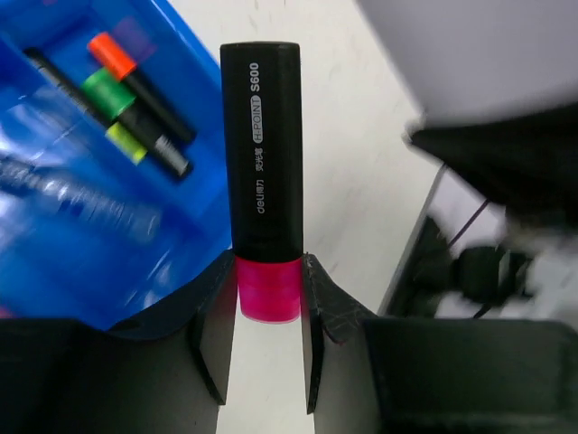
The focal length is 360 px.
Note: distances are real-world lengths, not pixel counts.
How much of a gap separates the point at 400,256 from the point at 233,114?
47.0cm

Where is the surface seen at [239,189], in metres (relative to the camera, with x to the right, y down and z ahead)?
(-0.014, -0.011, 0.121)

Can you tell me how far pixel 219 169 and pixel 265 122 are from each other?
242 mm

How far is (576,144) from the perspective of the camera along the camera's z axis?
16.7 cm

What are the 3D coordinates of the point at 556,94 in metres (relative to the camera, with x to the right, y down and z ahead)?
(0.415, -0.190, 0.530)

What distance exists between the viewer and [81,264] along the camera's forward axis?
0.879 ft

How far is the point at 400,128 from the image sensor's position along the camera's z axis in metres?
0.552

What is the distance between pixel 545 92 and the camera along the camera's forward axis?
1.752 ft

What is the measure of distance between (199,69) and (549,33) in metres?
0.494

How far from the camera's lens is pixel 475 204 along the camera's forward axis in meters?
0.692

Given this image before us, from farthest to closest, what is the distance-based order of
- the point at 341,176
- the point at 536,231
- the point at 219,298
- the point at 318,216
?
the point at 341,176 → the point at 318,216 → the point at 536,231 → the point at 219,298

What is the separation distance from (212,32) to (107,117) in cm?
15.1

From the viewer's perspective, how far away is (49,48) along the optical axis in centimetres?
26.4

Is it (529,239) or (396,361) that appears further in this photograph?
(529,239)

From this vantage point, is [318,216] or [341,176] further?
[341,176]

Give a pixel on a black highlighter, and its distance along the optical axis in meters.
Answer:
(263, 146), 0.114 meters

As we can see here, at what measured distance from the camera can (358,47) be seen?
1.645 feet

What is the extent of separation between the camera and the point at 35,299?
0.248 meters
